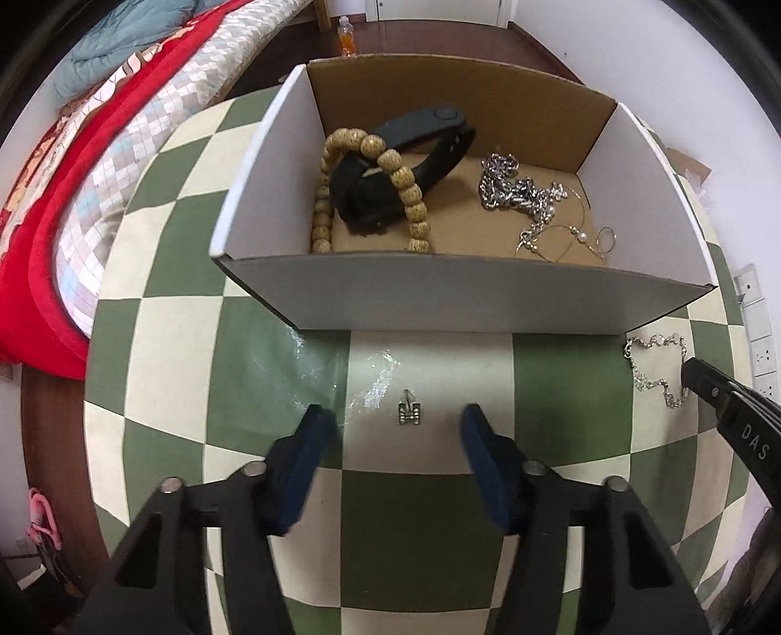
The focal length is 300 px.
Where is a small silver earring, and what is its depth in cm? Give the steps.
Position in the image: (409, 414)
Edges: (409, 390), (409, 423)
Size in pixels = 423 - 390 = 33 px
Physical size: about 1.5 cm
Depth = focal length * physical size / size in pixels = 300 * 1.5 / 33 = 13.6 cm
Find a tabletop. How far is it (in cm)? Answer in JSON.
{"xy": [425, 528], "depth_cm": 11.3}
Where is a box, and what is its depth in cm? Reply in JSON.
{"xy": [459, 298], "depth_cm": 9.4}
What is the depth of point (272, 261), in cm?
7.1
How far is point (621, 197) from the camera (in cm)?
11.9
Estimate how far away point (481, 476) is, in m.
0.086
